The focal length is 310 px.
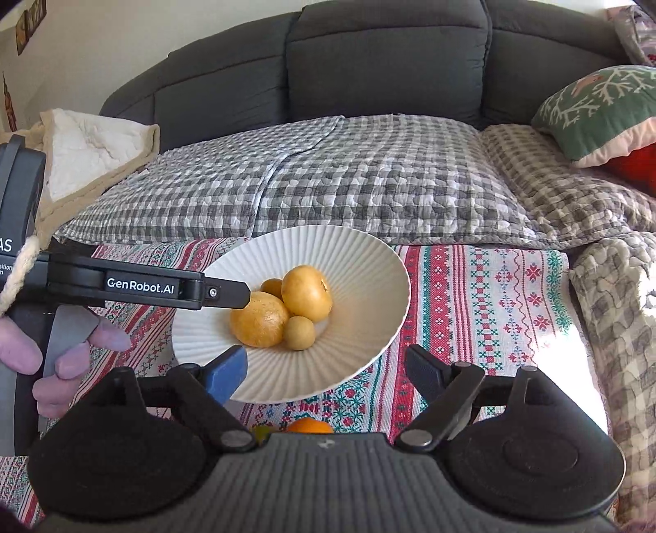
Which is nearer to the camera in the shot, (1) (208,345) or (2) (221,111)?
(1) (208,345)

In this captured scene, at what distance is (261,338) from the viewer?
0.792 feet

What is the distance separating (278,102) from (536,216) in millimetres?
800

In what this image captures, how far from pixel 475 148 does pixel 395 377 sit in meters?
0.48

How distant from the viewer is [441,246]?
30.4 centimetres

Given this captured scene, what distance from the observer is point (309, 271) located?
0.25m

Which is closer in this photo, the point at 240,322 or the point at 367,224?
the point at 240,322

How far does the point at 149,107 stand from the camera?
933 millimetres

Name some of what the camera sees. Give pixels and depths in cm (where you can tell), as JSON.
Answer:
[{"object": "biggest fruit", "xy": [258, 320], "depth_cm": 23.9}, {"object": "white ribbed plate", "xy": [312, 242], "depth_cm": 32.4}, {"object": "orange fruit", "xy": [310, 427]}]

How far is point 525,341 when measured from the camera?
0.21 meters

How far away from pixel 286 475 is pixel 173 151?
1.09m

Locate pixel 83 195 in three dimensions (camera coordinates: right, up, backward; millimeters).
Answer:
(-814, 278, -756)

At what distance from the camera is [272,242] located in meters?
0.33

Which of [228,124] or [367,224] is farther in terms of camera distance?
[228,124]

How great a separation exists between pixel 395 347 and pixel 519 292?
13.4 centimetres

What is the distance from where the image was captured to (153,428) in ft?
0.17

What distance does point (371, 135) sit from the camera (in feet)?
1.90

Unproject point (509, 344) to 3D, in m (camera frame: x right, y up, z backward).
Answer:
(0.149, -0.053, -0.211)
